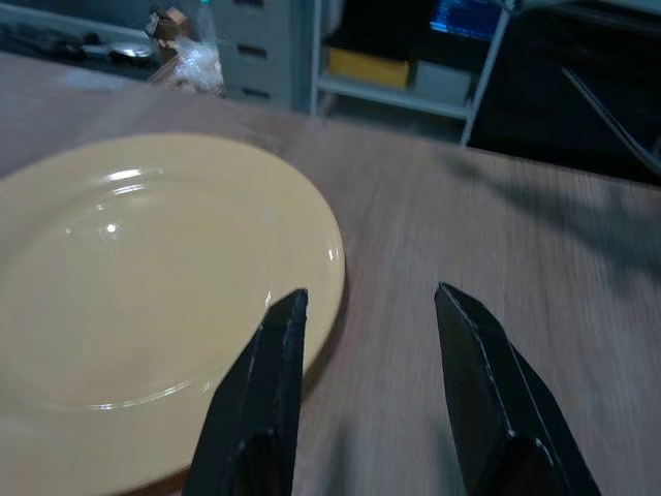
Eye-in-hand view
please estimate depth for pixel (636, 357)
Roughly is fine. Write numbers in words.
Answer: one hundred eighty-four millimetres
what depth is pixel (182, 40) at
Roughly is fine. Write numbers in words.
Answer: one thousand six hundred twenty-six millimetres
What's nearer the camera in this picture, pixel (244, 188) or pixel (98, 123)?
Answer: pixel (244, 188)
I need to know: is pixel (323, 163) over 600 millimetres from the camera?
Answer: no
